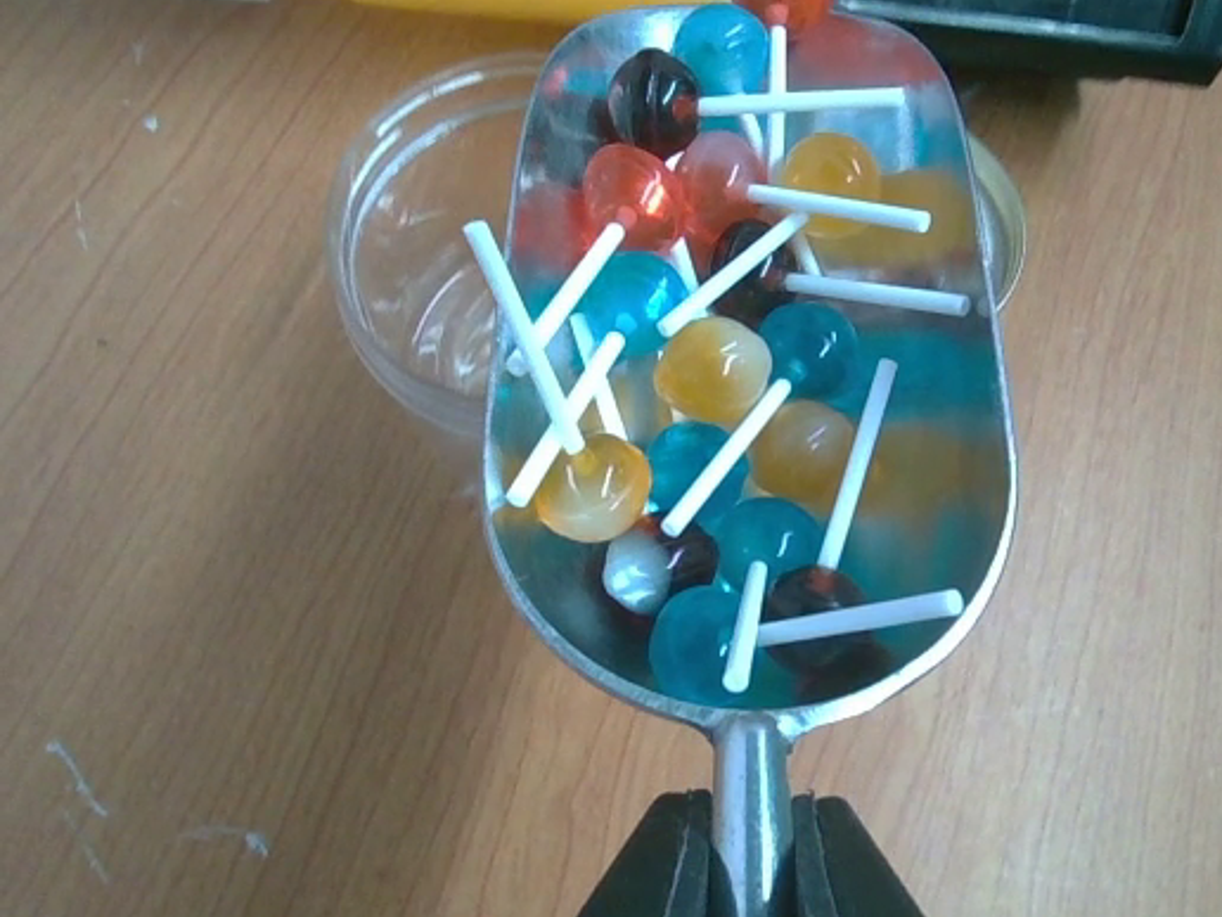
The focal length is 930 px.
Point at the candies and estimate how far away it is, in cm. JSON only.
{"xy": [714, 375], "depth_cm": 11.5}
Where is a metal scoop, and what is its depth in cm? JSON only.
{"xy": [948, 520], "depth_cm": 10.7}
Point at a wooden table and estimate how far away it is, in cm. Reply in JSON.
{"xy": [240, 662], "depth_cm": 20.7}
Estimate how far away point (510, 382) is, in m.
0.108
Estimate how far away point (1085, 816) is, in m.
0.220
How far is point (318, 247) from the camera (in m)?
0.242
